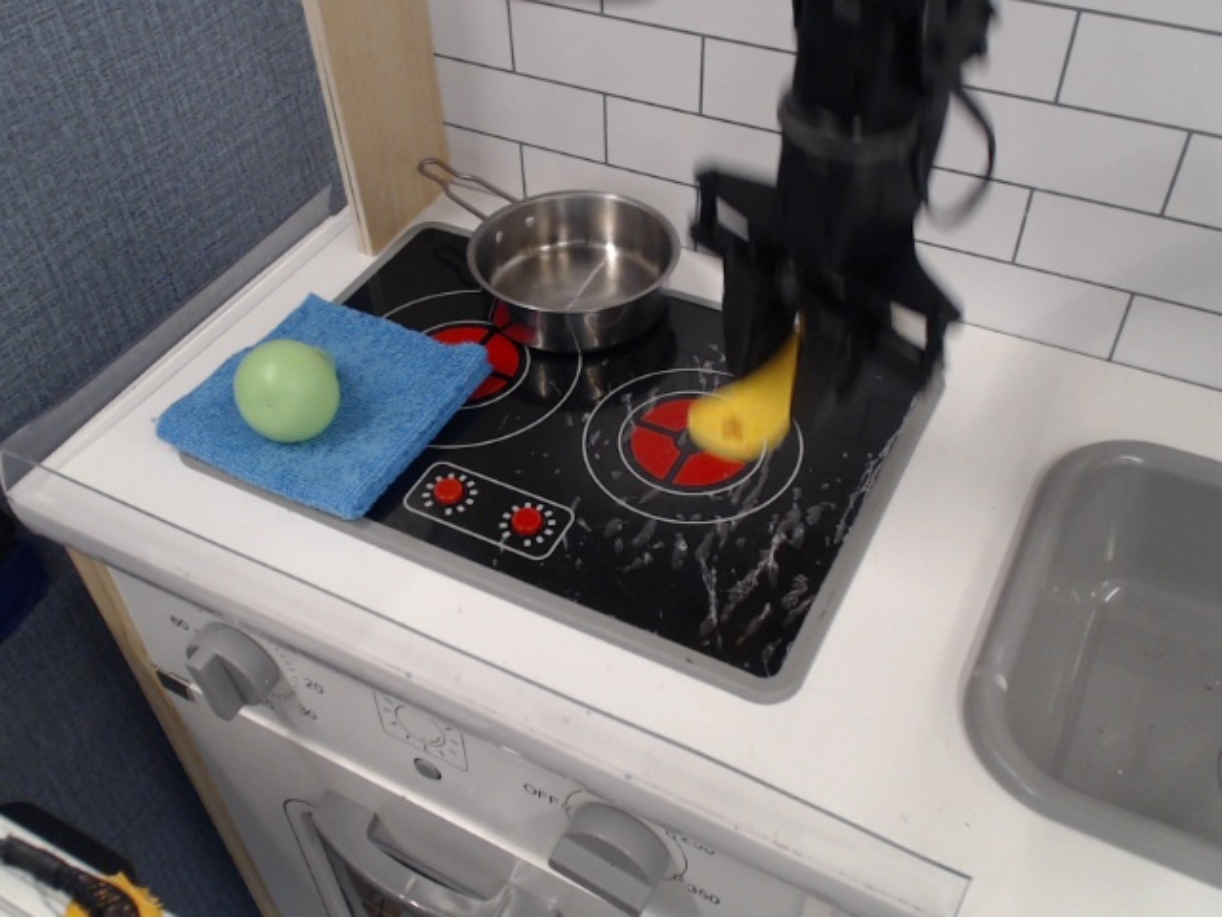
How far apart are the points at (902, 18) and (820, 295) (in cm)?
9.7
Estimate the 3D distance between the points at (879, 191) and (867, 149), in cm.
2.6
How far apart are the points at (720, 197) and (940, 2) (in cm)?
10.6
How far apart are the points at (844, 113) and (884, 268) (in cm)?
5.6
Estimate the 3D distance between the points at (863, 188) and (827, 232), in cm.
1.8
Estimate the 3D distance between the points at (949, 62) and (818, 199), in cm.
5.3
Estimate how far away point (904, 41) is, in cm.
30.6
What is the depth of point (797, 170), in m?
0.346
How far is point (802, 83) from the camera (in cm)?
32.8
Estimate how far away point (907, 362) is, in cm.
36.2
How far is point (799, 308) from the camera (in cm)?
38.6
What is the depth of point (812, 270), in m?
0.361
